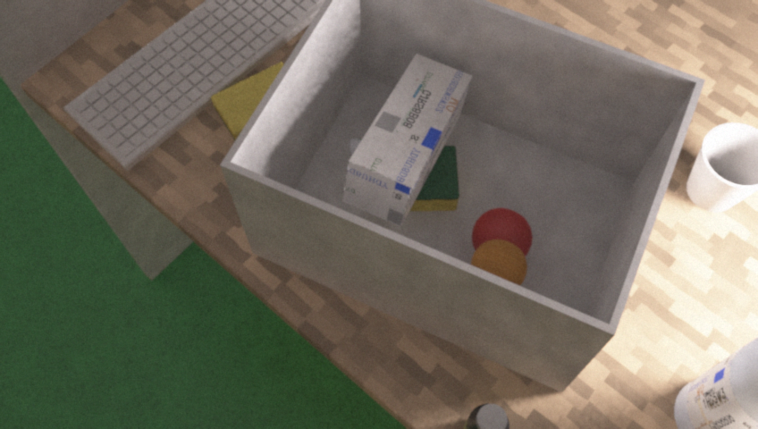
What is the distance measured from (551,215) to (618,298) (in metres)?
0.281

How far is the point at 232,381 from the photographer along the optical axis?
5.341 feet

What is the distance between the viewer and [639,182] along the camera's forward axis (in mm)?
944

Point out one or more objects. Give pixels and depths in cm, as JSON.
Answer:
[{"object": "box", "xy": [405, 139], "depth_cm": 86.4}, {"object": "cup", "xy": [729, 163], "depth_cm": 99.2}]

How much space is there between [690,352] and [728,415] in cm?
15.9

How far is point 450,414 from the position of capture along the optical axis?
0.883 meters

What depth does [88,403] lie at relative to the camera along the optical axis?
5.275 ft

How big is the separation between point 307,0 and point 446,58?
0.865 ft

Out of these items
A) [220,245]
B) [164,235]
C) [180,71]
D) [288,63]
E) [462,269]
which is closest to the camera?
[462,269]

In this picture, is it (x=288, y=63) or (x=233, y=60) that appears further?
(x=233, y=60)

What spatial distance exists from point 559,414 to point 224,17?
0.686 metres

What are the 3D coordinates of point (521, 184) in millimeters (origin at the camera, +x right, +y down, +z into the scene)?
(181, -38, 1005)

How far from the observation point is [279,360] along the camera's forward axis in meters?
1.647

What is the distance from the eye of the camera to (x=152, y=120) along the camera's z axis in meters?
1.033

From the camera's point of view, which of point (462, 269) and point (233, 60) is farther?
point (233, 60)

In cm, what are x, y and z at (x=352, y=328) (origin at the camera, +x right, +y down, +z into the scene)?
(-3.1, 13.3, 92.6)

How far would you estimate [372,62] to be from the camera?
1040 millimetres

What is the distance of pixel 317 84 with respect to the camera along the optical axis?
0.920 meters
